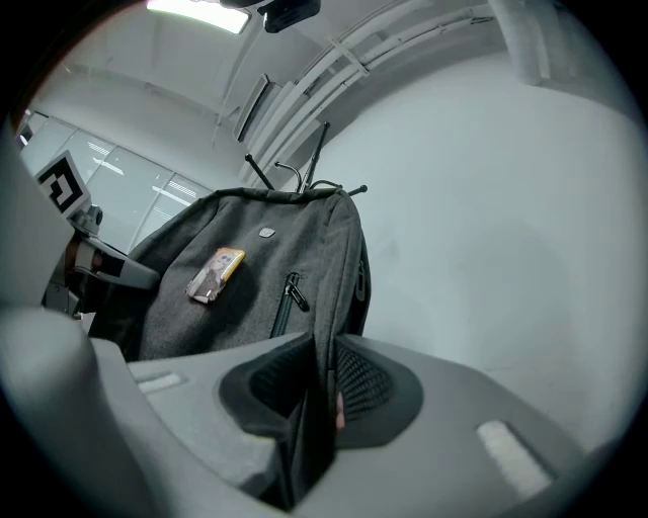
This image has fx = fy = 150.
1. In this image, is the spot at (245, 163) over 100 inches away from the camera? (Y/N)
N
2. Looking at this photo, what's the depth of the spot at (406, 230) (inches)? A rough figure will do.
approximately 17 inches
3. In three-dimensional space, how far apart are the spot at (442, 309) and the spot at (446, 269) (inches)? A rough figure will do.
approximately 4 inches
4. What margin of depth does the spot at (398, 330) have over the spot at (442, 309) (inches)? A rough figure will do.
approximately 2 inches
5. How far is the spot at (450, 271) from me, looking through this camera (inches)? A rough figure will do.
approximately 12 inches
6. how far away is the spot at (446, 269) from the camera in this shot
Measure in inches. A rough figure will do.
approximately 12 inches
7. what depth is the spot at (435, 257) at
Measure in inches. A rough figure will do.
approximately 13 inches
